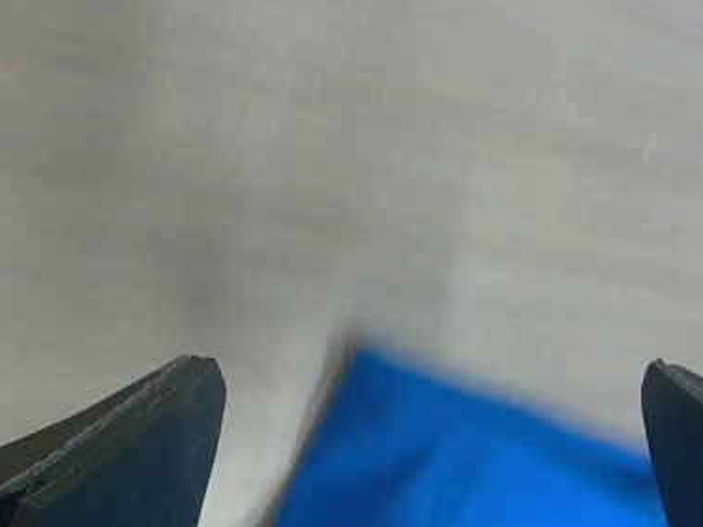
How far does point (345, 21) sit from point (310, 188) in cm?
5.2

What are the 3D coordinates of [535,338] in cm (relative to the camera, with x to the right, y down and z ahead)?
(6.4, 2.6, 25.0)

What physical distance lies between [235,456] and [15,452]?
0.127m

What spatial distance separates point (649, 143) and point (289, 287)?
0.143m

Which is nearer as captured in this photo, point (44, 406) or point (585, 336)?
point (44, 406)

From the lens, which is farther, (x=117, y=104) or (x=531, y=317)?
(x=531, y=317)

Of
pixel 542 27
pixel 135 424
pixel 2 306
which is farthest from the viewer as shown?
pixel 542 27

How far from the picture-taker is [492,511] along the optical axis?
230mm

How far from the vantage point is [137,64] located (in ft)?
0.691

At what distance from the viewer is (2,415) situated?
0.203m

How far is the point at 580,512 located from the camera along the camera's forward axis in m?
0.243

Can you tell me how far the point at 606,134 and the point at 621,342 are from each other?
0.076m

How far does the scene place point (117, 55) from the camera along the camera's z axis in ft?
0.686

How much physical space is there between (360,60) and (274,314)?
0.267 feet

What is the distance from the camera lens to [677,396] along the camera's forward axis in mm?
122

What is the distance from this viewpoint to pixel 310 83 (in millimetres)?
225

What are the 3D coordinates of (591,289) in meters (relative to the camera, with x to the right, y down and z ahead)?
(0.086, 0.009, 0.256)

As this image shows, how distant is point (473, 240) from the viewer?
24.2 centimetres

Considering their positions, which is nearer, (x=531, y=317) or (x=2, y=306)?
(x=2, y=306)

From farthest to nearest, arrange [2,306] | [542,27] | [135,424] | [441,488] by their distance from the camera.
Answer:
[542,27]
[441,488]
[2,306]
[135,424]

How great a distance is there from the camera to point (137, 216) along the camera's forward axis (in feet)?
0.694

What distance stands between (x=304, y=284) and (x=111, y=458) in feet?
0.413

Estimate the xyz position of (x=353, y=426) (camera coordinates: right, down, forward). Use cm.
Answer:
(0.1, 5.0, 22.7)
